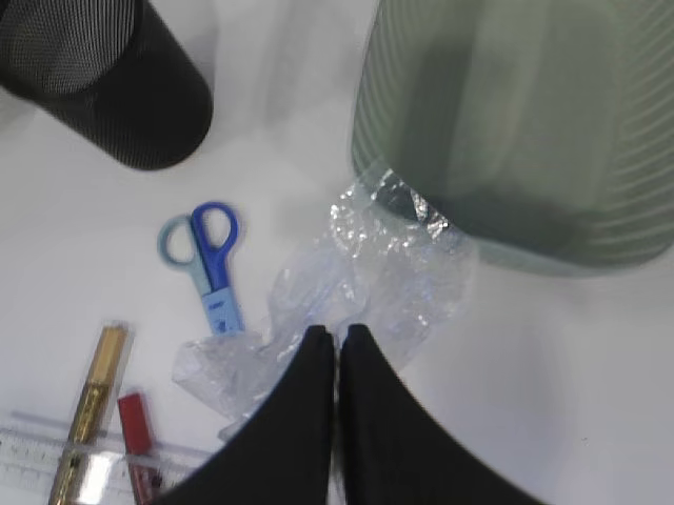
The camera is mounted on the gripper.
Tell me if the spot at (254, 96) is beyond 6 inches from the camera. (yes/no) Yes
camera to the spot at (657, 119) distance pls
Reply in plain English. 10.5 inches.
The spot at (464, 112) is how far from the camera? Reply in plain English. About 12.7 inches.
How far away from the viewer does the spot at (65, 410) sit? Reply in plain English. Roughly 12.5 inches from the viewpoint.
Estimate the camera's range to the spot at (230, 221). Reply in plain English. About 12.8 inches.
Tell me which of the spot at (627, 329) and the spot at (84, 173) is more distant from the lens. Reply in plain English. It would be the spot at (84, 173).
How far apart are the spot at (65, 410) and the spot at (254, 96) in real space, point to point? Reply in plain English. It's about 9.1 inches.
